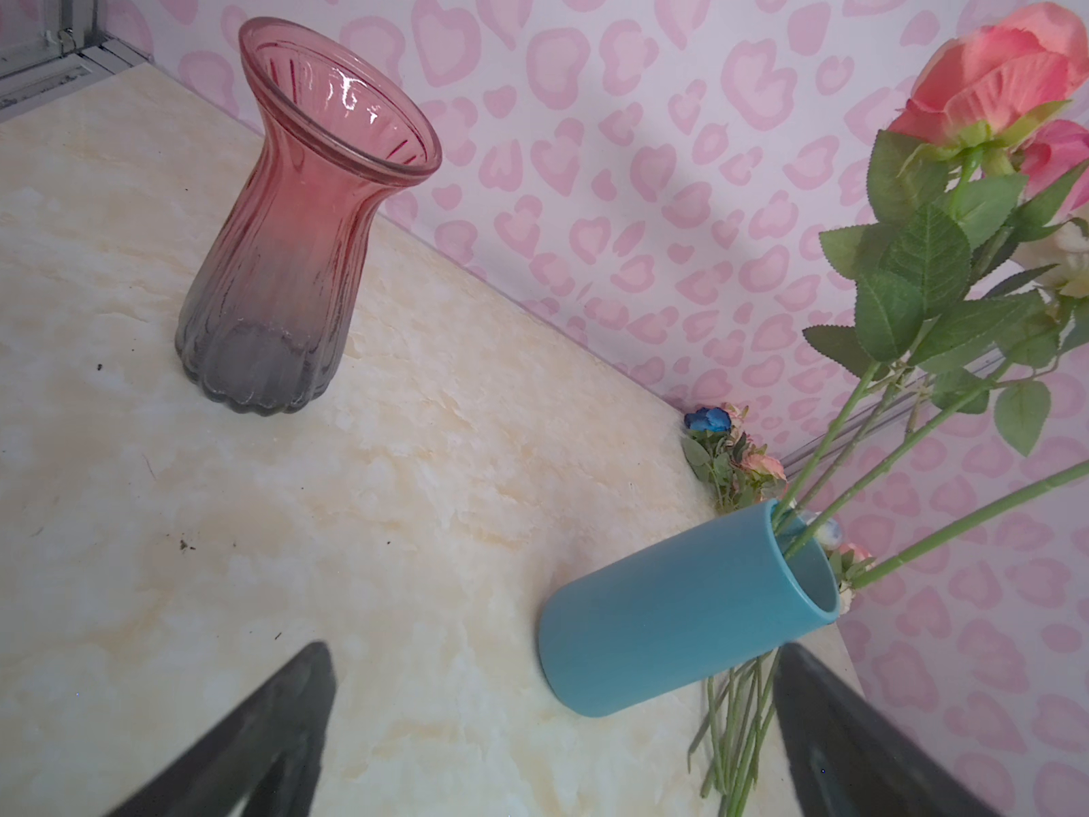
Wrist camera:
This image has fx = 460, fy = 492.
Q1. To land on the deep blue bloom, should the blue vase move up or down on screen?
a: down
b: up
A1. b

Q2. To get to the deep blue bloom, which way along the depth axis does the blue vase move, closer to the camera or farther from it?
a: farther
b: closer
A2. a

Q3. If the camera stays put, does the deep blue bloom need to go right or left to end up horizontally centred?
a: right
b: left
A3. b

